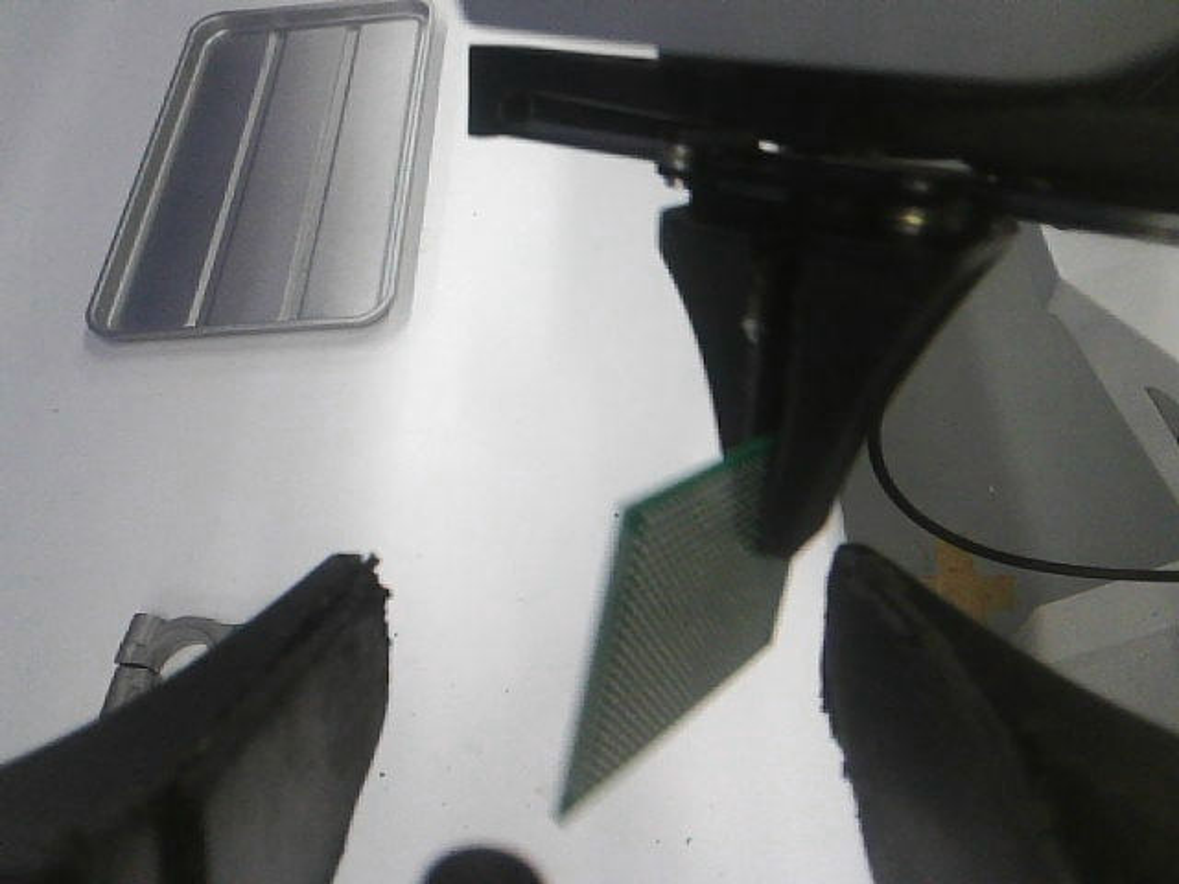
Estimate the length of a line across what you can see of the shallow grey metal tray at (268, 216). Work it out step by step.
True size ≈ 14.8 cm
Edge pixels: (141, 172), (422, 166)
Apparent size = sqrt((422 - 141)^2 + (172 - 166)^2) = 281 px
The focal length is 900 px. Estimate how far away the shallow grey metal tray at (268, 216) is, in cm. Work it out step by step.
Distance = focal length * true size / apparent size = 900 * 14.8 / 281 = 47.4 cm
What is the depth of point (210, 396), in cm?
40.2
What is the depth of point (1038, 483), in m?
1.139
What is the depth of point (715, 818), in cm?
29.0
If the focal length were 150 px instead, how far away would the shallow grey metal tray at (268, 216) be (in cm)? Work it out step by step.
Distance = focal length * true size / apparent size = 150 * 14.8 / 281 = 7.9 cm
